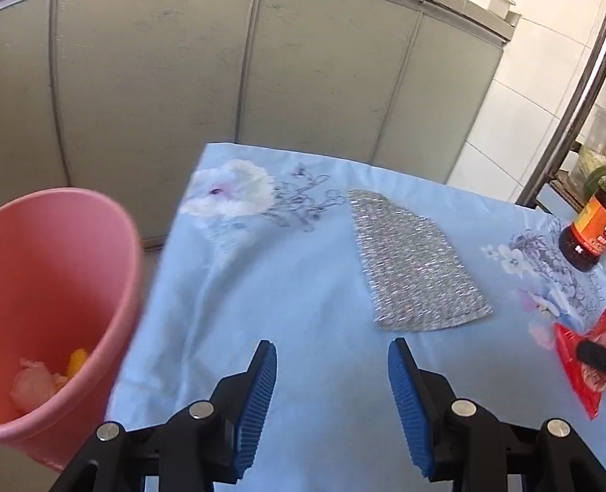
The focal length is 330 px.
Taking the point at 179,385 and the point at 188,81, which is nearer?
the point at 179,385

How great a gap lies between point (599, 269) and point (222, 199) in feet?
1.53

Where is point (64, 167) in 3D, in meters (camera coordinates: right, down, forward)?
(-0.513, -0.174, 0.547)

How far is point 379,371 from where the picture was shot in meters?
0.18

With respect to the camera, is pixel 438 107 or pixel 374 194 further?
pixel 438 107

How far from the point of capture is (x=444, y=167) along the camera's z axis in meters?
1.04

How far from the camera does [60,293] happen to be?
28.1cm

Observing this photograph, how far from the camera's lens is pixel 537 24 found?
612 millimetres

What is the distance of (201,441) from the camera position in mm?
65

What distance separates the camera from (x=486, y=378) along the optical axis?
0.18 metres

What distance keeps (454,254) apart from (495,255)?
0.08 meters

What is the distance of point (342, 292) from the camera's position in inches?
8.66

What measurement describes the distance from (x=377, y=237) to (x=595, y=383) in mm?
223

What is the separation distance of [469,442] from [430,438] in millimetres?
10

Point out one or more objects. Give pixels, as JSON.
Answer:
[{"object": "pink bin", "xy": [35, 251]}]

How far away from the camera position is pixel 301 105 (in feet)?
2.30

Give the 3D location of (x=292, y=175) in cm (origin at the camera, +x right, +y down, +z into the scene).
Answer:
(-1.0, -6.7, 30.4)

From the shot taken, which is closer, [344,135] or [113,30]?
[113,30]
